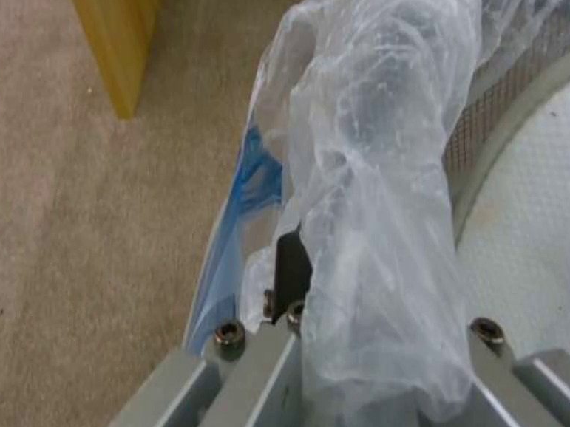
Q: What's the camera's distance to point (50, 267) (millimeters)? No need to be exact.
A: 482
Q: What's the camera's distance to point (140, 57) (millimeters)? No need to be exact.
A: 624
Q: What's the camera's distance to point (273, 21) (millimeters)? No need to be exact.
A: 701
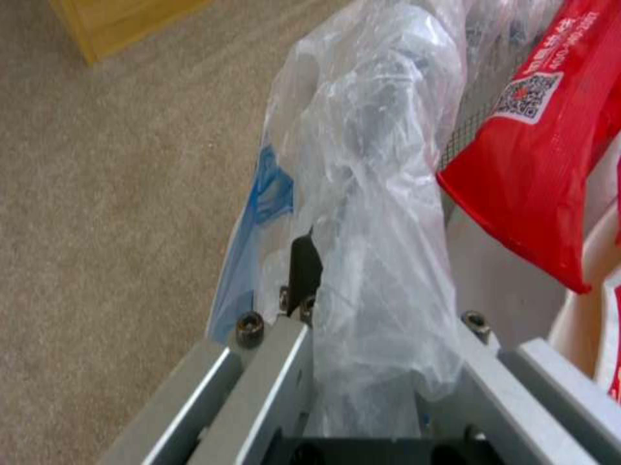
Q: What's the camera's distance to point (143, 376) (millimeters)? No need to be exact.
A: 363
Q: What's the camera's distance to point (168, 112) (millimeters)? No need to be exact.
A: 513
Q: What's the camera's distance to point (116, 125) (millimeters)? No need to be exact.
A: 492
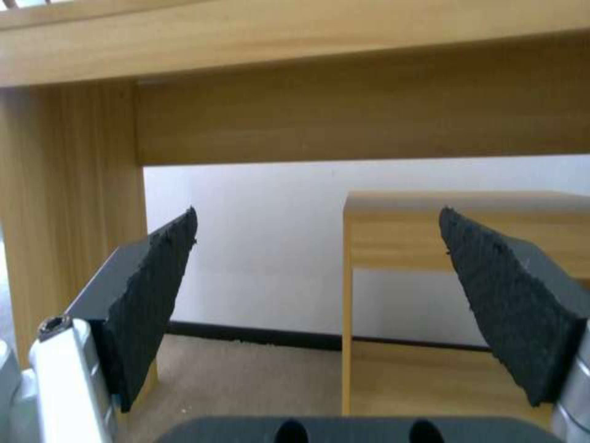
Q: What's the camera's distance to point (253, 294) (millimeters)? No need to be exact.
A: 1189
Q: What's the camera's distance to point (273, 137) (millimeters)? No need to be exact.
A: 810
Q: What's the camera's distance to point (218, 271) (millimeters)? No need to be exact.
A: 1211
